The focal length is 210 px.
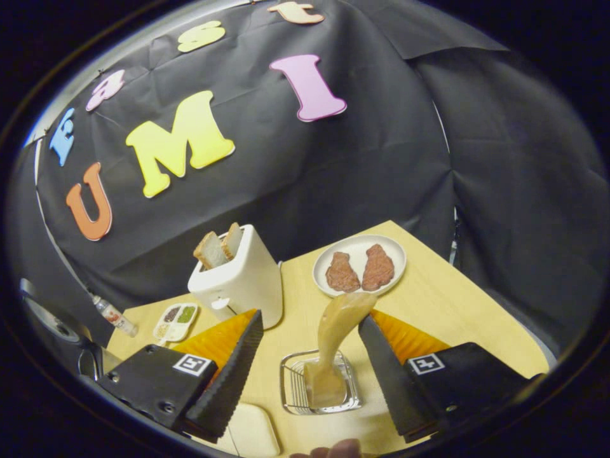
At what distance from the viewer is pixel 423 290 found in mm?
298

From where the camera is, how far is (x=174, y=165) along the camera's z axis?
0.545 metres

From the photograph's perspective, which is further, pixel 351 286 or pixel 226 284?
pixel 351 286

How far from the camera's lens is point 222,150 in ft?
1.838

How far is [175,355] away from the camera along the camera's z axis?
61mm

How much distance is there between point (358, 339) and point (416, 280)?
0.523 feet

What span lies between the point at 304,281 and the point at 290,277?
0.157ft

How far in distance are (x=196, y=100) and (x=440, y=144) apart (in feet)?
3.014

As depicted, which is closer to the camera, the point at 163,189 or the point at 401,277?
the point at 401,277

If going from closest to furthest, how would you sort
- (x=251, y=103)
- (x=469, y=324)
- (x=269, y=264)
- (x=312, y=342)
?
(x=469, y=324) < (x=312, y=342) < (x=269, y=264) < (x=251, y=103)

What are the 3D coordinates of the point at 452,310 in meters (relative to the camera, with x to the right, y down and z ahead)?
(0.229, 0.144, 0.234)

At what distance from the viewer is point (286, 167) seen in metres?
0.605

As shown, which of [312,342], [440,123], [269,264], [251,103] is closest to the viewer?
[312,342]

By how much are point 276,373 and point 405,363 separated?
0.939 feet

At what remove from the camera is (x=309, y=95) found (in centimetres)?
52.9

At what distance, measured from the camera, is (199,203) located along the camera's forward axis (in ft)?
1.949

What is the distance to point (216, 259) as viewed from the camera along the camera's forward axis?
0.379 meters

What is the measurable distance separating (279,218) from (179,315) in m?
0.466

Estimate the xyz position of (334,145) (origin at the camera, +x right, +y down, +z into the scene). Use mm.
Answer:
(93, -301, 602)

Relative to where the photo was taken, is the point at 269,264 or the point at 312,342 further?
the point at 269,264

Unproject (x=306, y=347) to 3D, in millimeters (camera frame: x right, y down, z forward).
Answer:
(1, 223, 287)

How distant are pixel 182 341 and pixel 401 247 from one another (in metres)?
0.573

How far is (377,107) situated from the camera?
0.564 meters
